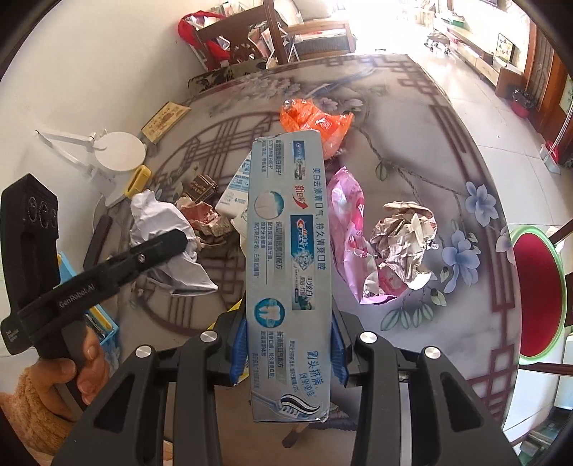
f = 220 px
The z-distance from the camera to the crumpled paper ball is 0.165m.
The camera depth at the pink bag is 0.204m.
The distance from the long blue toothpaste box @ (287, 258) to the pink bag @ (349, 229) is 0.127m.
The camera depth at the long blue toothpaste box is 0.093m.
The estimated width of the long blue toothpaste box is 0.037m.
